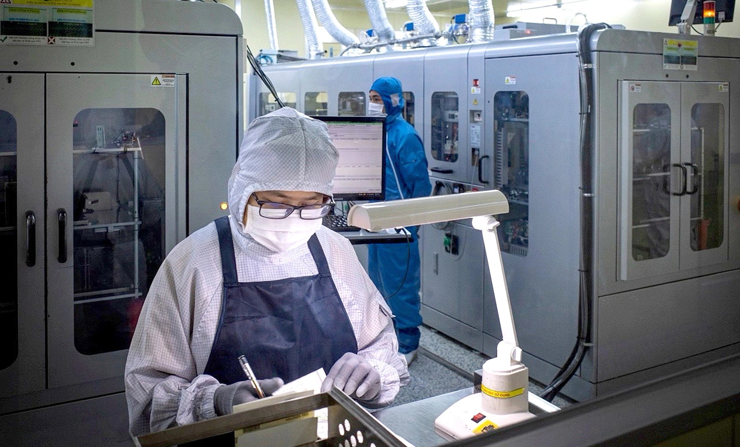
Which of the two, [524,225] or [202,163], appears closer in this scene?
[202,163]

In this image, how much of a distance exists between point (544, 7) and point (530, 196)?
17.0 feet

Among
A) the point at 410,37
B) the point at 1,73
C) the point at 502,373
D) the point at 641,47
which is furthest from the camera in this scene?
the point at 410,37

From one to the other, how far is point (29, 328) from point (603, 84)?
2466 mm

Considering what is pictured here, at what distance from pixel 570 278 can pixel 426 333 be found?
49.2 inches

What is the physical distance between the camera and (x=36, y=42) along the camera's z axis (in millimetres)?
2121

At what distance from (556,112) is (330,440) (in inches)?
107

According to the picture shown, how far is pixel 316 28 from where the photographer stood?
5.42m

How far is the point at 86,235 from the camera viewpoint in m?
2.33

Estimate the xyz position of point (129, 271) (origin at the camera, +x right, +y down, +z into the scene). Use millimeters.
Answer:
(-825, 165, 2428)

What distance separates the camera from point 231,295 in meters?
1.55

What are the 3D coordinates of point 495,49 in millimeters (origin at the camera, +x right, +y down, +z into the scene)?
(641, -891, 3629)

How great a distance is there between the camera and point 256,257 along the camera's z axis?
5.31 feet

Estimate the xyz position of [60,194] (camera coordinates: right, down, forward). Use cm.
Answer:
(-97, -9, 222)

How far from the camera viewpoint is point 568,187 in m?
3.27

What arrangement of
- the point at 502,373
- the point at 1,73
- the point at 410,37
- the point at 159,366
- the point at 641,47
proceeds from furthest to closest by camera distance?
the point at 410,37 > the point at 641,47 > the point at 1,73 > the point at 159,366 > the point at 502,373

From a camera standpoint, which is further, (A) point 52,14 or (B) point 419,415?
(A) point 52,14

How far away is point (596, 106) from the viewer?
312cm

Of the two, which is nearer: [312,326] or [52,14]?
[312,326]

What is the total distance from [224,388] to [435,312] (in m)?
3.05

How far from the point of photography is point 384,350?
65.4 inches

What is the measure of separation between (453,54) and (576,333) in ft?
5.41

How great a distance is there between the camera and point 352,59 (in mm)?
4895
